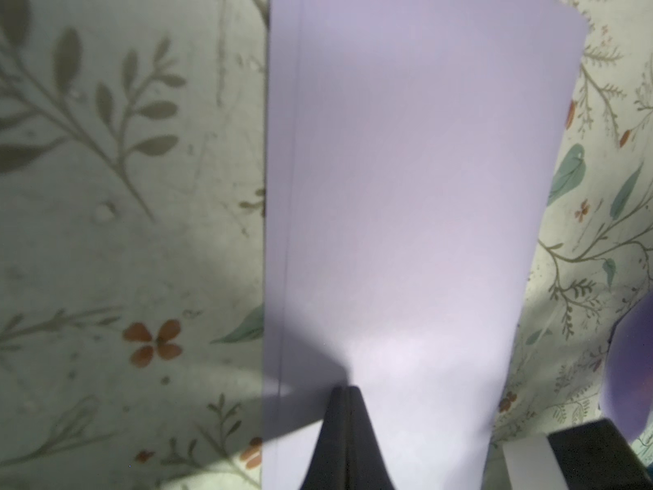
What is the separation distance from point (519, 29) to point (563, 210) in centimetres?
7.8

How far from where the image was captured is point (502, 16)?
77 millimetres

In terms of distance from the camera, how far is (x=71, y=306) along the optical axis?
60 mm

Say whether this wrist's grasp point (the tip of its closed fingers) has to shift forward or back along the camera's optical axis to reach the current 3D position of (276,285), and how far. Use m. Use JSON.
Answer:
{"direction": "back", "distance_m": 0.020}

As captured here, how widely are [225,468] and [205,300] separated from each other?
0.174 feet

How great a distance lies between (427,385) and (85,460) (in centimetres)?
10.8

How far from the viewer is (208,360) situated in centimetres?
7.4

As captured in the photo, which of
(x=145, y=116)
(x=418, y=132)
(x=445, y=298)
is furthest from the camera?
(x=445, y=298)

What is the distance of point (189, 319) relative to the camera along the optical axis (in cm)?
6.9

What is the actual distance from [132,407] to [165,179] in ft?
0.174

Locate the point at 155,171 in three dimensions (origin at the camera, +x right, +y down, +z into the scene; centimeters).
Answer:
(-3.5, -1.4, 5.9)

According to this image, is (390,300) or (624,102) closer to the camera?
(390,300)

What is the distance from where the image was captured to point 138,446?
74mm

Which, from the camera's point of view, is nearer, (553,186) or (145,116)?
(145,116)

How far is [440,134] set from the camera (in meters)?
0.080

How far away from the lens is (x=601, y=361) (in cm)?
18.8

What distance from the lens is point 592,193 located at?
0.409ft

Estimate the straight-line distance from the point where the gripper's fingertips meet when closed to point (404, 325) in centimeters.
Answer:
3.2

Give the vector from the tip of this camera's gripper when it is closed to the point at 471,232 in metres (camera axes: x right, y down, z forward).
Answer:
(0.047, -0.054, 0.002)

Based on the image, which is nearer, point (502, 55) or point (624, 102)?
point (502, 55)

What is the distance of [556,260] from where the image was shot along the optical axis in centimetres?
12.8

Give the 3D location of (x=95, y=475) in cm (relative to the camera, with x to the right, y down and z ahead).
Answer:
(-5.7, 5.3, 7.2)

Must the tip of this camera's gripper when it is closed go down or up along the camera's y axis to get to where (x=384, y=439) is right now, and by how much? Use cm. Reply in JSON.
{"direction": "down", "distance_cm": 2.4}

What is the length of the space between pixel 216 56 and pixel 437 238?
7.7 centimetres

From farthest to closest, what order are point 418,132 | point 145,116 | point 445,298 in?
point 445,298
point 418,132
point 145,116

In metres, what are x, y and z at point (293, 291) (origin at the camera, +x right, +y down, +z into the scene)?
(-0.009, 0.012, 0.077)

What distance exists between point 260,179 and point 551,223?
0.128m
